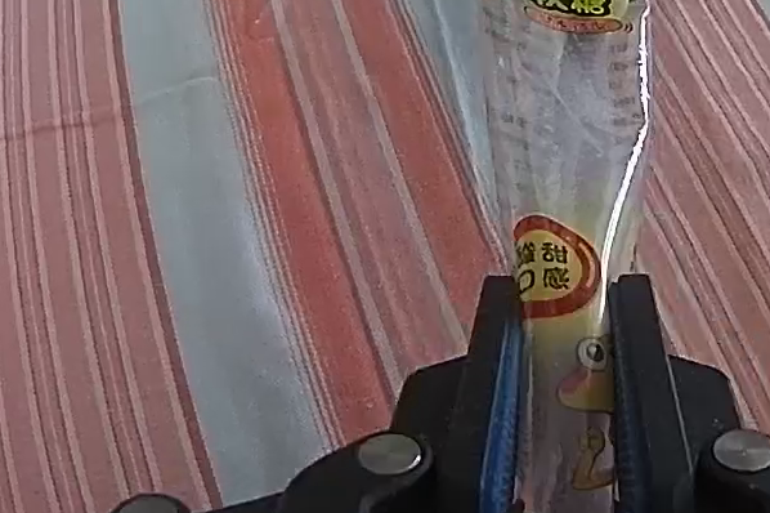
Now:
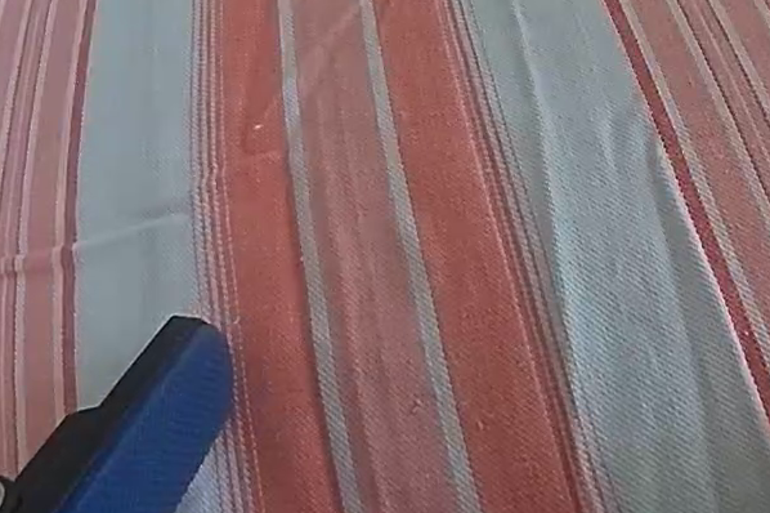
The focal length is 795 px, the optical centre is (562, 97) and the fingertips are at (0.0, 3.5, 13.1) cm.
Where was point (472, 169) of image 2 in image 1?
[401, 51]
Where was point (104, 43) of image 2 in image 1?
out of view
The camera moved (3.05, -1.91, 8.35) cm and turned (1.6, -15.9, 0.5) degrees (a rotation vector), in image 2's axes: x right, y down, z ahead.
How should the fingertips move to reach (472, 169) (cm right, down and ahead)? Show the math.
Same point in image 1: (401, 51)
Lens distortion: small
Corrected for the turn = (401, 51) rotated by (-1.6, 15.9, -0.5) degrees = (624, 74)
Disparity in x = 624 - 472 = 152 px
Pixels from centre = 624 - 562 = 62 px
Depth = (focal length × move right - pixels from centre × move ahead) / disparity = (795 × 3.05 - 62 × 8.35) / 152 = (2424.75 - 517.7) / 152 = 1907.05 / 152 = 12.5 cm
Right of the camera = (x - centre x) × depth / focal length = (472 - 562) × 12.5 / 795 = -1.4 cm
Down from the camera = (y - centre y) × depth / focal length = (169 - 97) × 12.5 / 795 = 1.1 cm
From the fingertips = (right, down, depth) - fingertips = (-1.4, 1.1, 12.5) - (0.0, 3.5, 13.1) = (-1.4, -2.4, -0.6) cm
Would the fingertips close on that exact spot? no
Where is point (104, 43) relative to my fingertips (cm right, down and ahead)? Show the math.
Same point in image 1: out of view, so can't triangulate
Depth ≈ 14.7 cm
Right of the camera ≈ -9.6 cm
Down from the camera ≈ -1.1 cm
From the fingertips = (right, down, depth) - fingertips = (-9.6, -1.1, 14.7) - (0.0, 3.5, 13.1) = (-9.6, -4.6, 1.6) cm
Would the fingertips close on that exact spot? no
